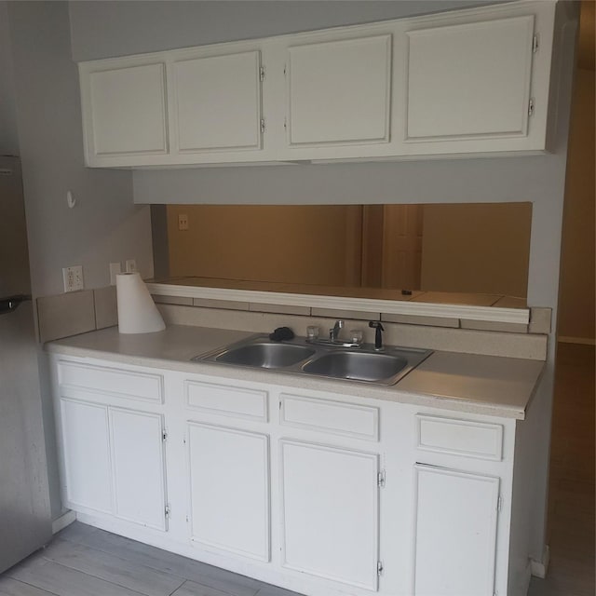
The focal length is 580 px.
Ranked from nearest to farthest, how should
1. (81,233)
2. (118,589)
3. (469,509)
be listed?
(469,509)
(118,589)
(81,233)

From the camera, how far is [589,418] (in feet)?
13.0

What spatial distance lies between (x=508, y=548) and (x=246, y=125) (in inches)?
68.0

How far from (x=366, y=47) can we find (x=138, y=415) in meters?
1.64

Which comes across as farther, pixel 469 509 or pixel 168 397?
pixel 168 397

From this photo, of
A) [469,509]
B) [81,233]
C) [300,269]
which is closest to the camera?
[469,509]

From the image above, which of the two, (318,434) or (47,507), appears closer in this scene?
(318,434)

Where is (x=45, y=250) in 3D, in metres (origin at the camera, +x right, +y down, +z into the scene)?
(-1.08, -0.20, 2.47)

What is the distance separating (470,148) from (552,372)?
888mm

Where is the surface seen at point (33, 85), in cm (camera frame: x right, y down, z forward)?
(-108, -87, 236)

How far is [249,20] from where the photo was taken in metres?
2.15

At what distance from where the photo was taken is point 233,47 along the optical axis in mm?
2213

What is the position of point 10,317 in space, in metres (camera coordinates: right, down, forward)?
(-1.11, 0.07, 2.24)

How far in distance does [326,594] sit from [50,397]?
56.0 inches

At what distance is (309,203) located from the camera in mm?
2439

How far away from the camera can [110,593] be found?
7.23 ft

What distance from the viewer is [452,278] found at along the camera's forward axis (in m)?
5.52

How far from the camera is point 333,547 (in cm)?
204

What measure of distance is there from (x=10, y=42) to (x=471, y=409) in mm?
2181

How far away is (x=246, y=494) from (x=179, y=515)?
0.37 meters

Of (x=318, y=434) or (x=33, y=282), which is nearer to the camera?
(x=318, y=434)

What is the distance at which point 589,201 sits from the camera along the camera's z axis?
18.6 feet

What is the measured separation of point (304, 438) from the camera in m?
2.02
